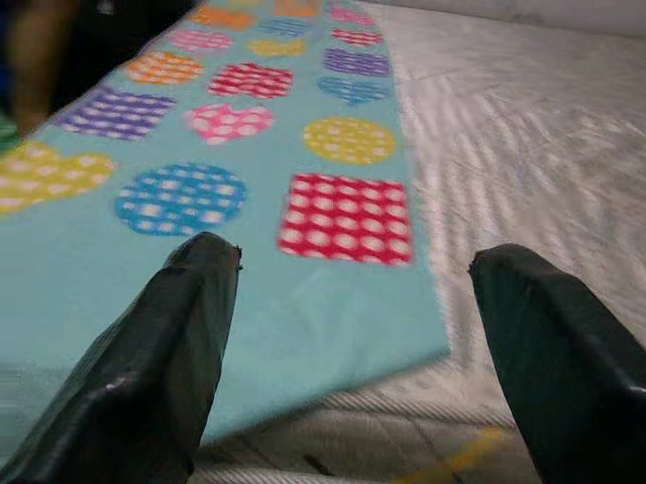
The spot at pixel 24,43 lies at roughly 90.6 centimetres from the camera.
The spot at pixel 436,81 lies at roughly 80.8 centimetres from the camera.
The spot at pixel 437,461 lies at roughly 29.2 centimetres from the camera.
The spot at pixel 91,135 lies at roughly 52.4 centimetres from the camera.
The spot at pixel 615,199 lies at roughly 53.6 centimetres from the camera.
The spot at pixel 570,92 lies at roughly 83.0 centimetres from the camera.
